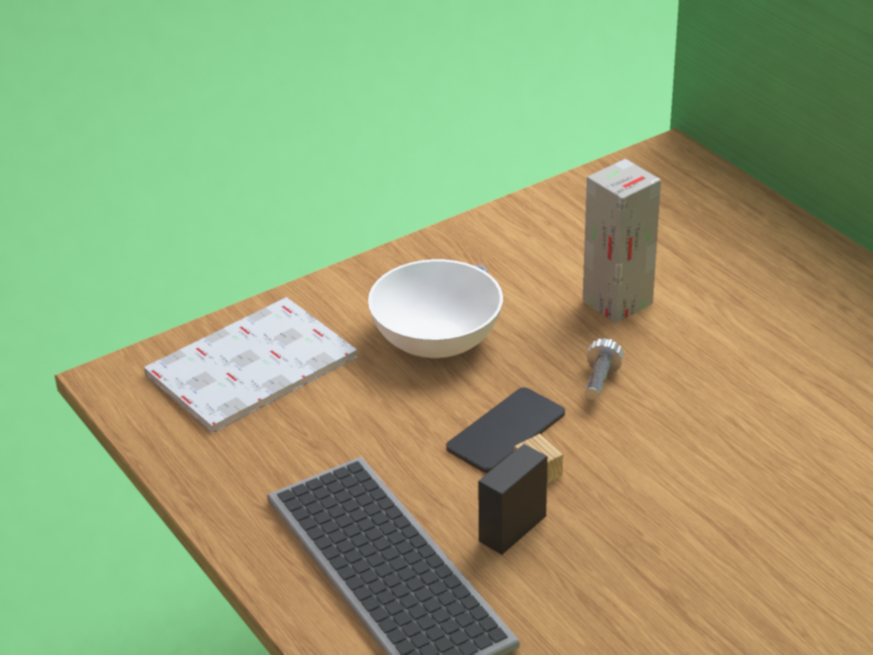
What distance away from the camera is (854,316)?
2.36m

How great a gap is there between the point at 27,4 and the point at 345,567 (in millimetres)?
2962

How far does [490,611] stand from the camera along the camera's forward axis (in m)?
1.92

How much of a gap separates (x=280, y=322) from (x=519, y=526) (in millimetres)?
518

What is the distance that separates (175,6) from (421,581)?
2.87 m

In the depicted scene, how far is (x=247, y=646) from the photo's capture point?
2.73 m

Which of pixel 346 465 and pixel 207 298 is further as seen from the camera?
pixel 207 298

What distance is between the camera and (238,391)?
7.336 feet

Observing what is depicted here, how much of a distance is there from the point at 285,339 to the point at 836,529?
2.508 ft

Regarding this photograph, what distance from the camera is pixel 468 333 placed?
88.04 inches

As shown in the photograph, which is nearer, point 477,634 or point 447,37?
point 477,634

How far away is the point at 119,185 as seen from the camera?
3.82 metres

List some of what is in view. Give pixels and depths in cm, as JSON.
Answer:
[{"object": "keyboard", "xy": [388, 566], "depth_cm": 197.3}, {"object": "book", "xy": [249, 364], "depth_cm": 228.1}]

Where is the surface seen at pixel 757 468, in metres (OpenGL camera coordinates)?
(0.394, -0.172, -2.116)

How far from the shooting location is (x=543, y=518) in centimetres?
205.1

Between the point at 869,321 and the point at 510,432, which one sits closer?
the point at 510,432

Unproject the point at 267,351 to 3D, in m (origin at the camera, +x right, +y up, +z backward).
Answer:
(-0.225, -0.032, -2.302)

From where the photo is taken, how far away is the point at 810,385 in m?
2.24
